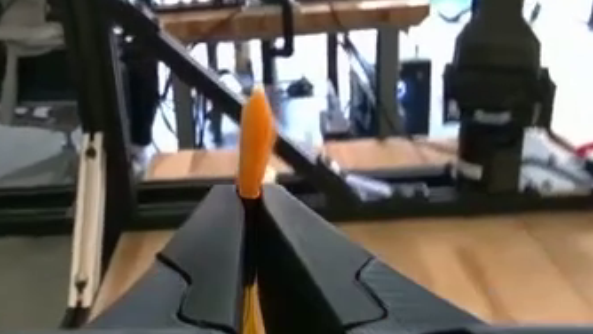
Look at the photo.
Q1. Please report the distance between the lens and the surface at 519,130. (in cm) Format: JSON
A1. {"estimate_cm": 55.3}

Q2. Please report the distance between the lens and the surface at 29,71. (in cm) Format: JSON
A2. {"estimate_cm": 189.5}

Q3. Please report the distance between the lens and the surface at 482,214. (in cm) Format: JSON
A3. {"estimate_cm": 57.8}

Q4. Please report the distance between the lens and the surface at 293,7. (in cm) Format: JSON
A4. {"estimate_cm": 150.1}

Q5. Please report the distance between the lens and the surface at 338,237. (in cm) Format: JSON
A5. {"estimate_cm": 8.5}

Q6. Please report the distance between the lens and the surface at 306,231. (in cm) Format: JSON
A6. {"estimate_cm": 8.6}

